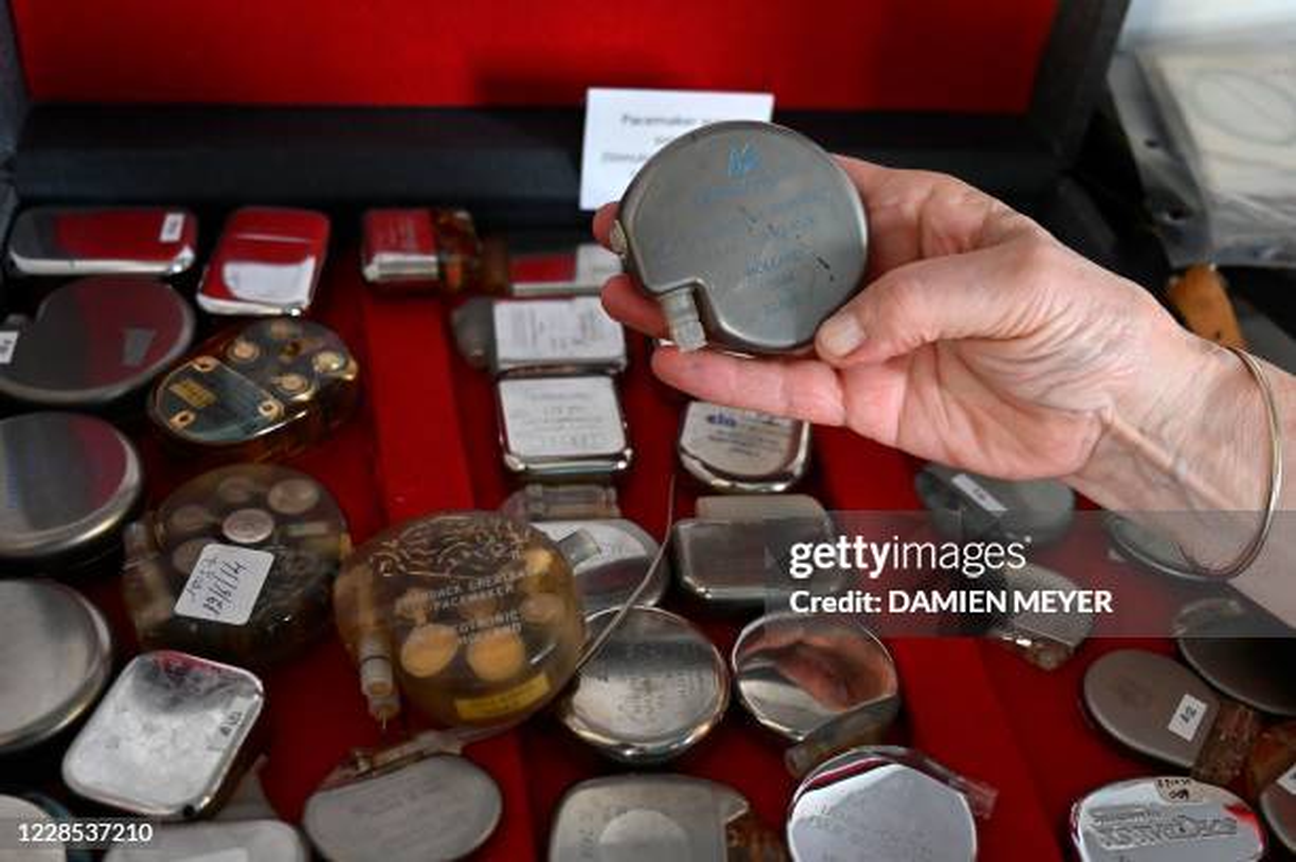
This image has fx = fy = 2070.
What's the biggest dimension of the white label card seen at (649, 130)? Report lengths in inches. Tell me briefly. I'd guess 2.7 inches.
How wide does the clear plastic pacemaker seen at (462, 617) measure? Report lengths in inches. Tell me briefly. 2.6 inches wide.
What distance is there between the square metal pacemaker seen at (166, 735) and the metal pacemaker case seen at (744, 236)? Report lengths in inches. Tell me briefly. Close to 8.0 inches.
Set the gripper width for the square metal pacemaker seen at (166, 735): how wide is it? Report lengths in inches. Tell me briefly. 2.2 inches or so.
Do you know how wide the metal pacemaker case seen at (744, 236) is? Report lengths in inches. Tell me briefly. About 2.4 inches across.
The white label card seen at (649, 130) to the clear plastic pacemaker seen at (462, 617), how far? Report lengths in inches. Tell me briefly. It comes to 8.6 inches.
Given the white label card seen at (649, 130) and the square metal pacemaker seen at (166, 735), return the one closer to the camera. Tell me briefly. The square metal pacemaker is nearer.
